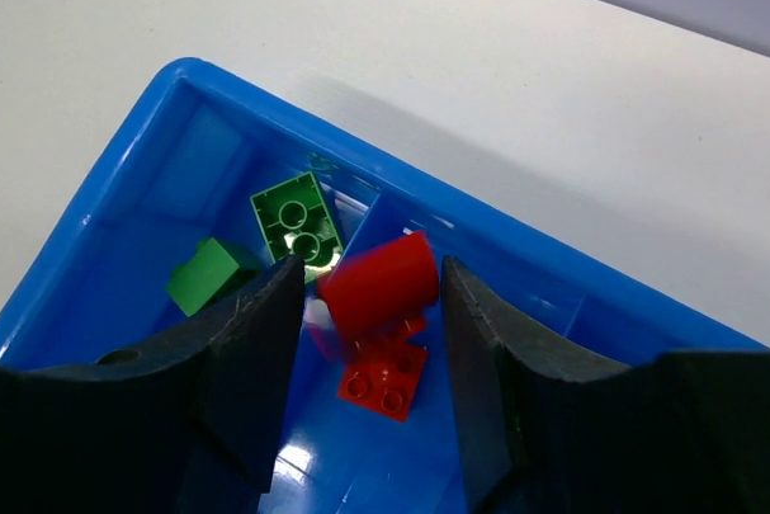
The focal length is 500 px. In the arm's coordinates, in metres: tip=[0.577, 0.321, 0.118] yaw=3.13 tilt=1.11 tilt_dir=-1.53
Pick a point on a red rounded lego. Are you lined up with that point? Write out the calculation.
Red rounded lego: at (376, 281)
Spot straight below the gripper: (373, 271)
Gap right in the image ~ 0.001 m
Gap up in the image ~ -0.003 m
Image right, in the arm's axes = (cos(yaw), sin(yaw)) = (cos(3.13), sin(3.13)) = (-1.000, 0.012)
Image up, in the arm's axes = (-sin(yaw), cos(yaw)) = (-0.012, -1.000)
Move = gap right * image right + gap up * image up = 0.001 * (-1.000, 0.012) + (-0.003) * (-0.012, -1.000) = (-0.001, 0.003) m
Goal = tip + move = (0.577, 0.321) + (-0.001, 0.003) = (0.576, 0.324) m
Length of the move = sqrt((-0.001)**2 + 0.003**2) = 0.003 m
Lined up (within 0.02 m)? 0.003 < 0.02, so yes
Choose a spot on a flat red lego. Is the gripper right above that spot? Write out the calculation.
Flat red lego: at (385, 378)
Spot straight below the gripper: (373, 271)
Gap right in the image ~ -0.004 m
Gap up in the image ~ -0.038 m
Image right, in the arm's axes = (cos(yaw), sin(yaw)) = (cos(3.13), sin(3.13)) = (-1.000, 0.012)
Image up, in the arm's axes = (-sin(yaw), cos(yaw)) = (-0.012, -1.000)
Move = gap right * image right + gap up * image up = -0.004 * (-1.000, 0.012) + (-0.038) * (-0.012, -1.000) = (0.004, 0.038) m
Goal = tip + move = (0.577, 0.321) + (0.004, 0.038) = (0.581, 0.359) m
Length of the move = sqrt(0.004**2 + 0.038**2) = 0.038 m
Lined up (within 0.02 m)? 0.038 >= 0.02, so no
